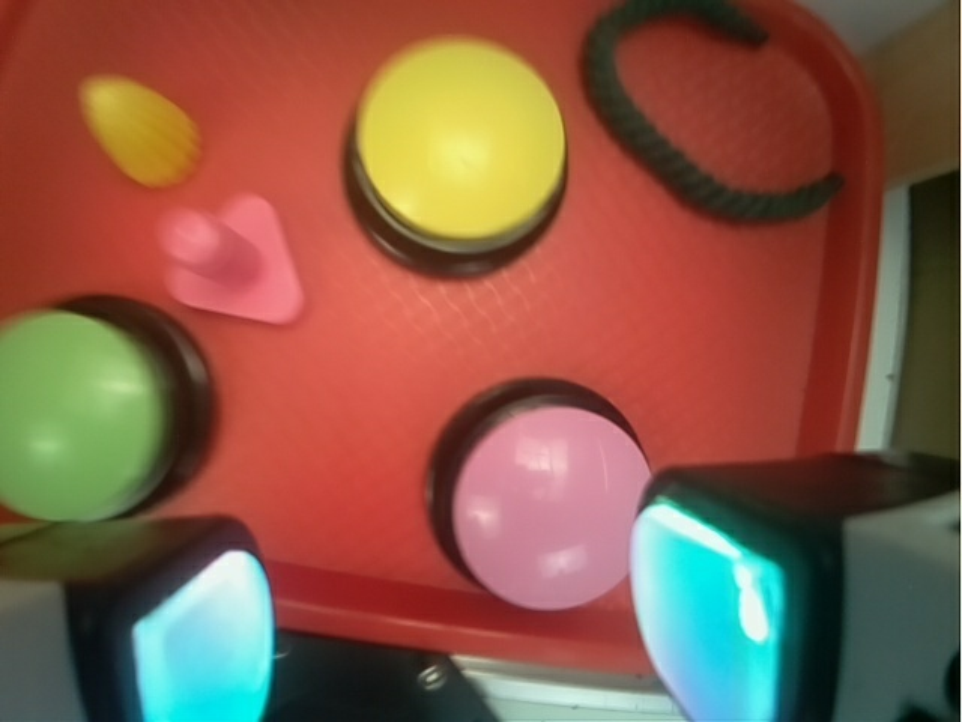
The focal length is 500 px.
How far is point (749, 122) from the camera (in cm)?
20.9
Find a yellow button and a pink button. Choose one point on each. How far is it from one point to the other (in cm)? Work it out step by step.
Yellow button: at (459, 139), depth ≈ 16.2 cm
Pink button: at (552, 482), depth ≈ 16.7 cm
Offset in the image plane ≈ 11.9 cm
Depth offset = 16.7 - 16.2 = 0.5 cm
Straight-line distance = sqrt(offset in the image plane^2 + depth offset^2) = sqrt(11.9^2 + 0.5^2) = 11.9 cm
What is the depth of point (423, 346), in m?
0.196
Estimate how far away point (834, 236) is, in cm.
20.9
